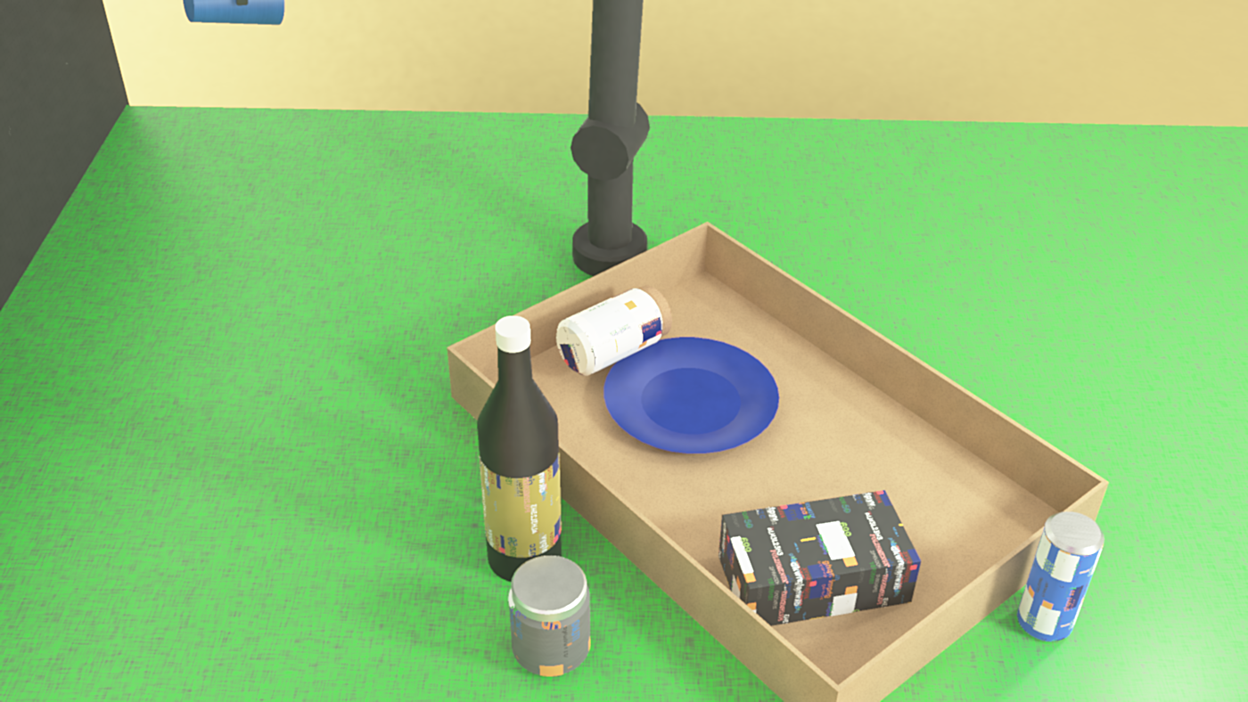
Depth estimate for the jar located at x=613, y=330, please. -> 1.5 m
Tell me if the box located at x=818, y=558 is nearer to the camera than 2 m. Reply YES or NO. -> YES
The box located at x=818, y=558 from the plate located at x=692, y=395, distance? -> 0.3 m
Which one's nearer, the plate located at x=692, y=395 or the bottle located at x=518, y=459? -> the bottle
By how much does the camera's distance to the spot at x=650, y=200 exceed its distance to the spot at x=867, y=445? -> 0.4 m
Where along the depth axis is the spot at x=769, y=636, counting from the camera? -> 1.2 m
